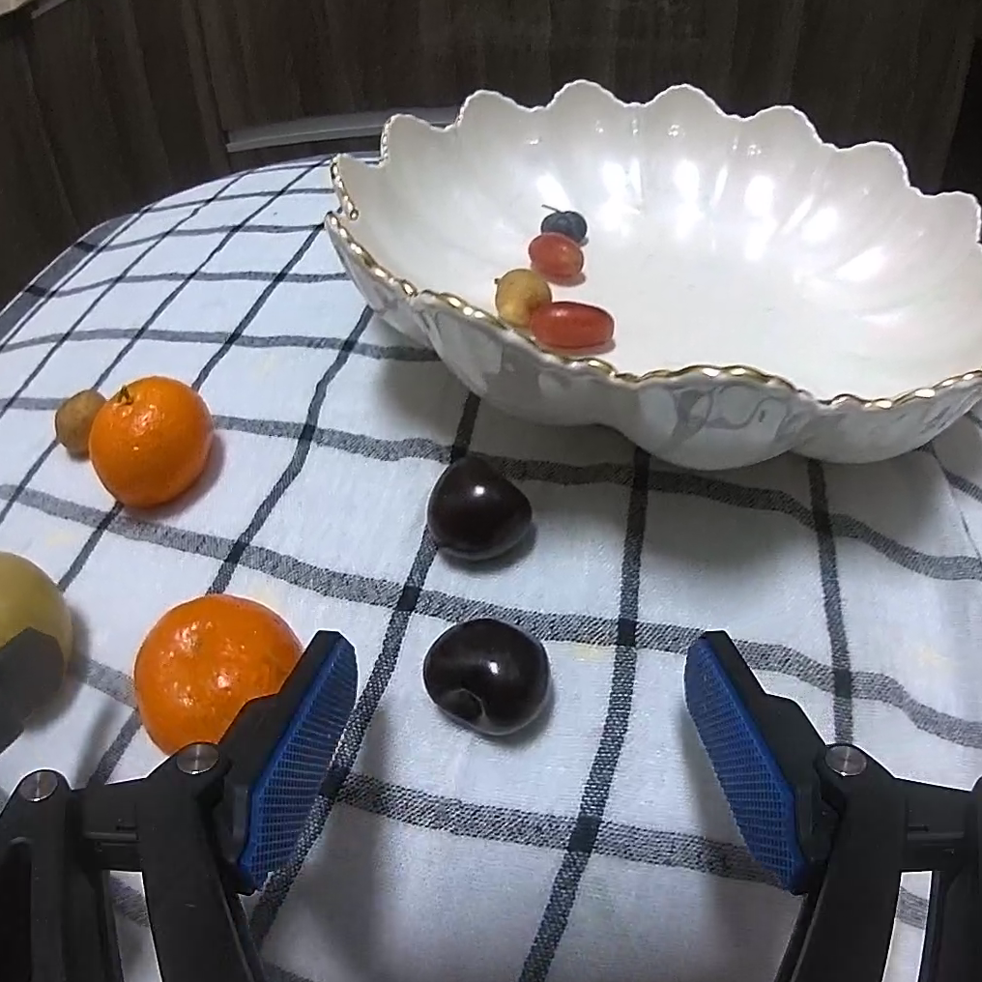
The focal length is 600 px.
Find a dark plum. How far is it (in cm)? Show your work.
Location: (488, 673)
Edge pixels: (435, 640), (542, 708)
Size in pixels = sqrt((542 - 435)^2 + (708 - 640)^2) = 127 px
Physical size: about 2.8 cm
Distance from the camera = focal length * physical size / size in pixels = 600 * 2.8 / 127 = 13.2 cm
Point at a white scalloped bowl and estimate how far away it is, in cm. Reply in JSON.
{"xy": [799, 302], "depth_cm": 24.4}
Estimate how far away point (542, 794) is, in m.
0.12
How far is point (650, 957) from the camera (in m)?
0.09
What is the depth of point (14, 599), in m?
0.12
